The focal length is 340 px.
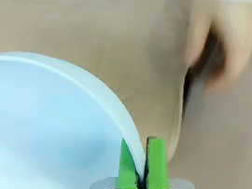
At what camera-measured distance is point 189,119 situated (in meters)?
0.398

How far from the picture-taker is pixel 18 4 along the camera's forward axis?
393mm

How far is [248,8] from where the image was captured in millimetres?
289

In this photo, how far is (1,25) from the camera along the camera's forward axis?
15.77 inches

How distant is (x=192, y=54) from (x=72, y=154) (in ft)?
0.675

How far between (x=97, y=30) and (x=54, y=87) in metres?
0.240

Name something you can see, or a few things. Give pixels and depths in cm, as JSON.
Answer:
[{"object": "light blue bowl", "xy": [23, 133], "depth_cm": 17.4}]

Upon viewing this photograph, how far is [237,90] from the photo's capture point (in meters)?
0.383

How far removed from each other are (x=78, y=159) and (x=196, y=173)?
0.880 ft

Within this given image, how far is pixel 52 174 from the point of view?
7.13 inches

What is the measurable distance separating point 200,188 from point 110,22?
0.233 m

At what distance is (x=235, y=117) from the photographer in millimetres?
389

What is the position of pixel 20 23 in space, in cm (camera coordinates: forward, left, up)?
(39.7, 13.1, 8.5)

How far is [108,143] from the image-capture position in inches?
6.42

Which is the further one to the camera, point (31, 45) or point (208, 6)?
point (31, 45)

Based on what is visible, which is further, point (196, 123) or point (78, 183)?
point (196, 123)

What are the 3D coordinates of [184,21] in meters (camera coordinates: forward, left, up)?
(0.363, -0.064, 0.080)

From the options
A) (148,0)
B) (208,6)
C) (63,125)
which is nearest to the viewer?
(63,125)
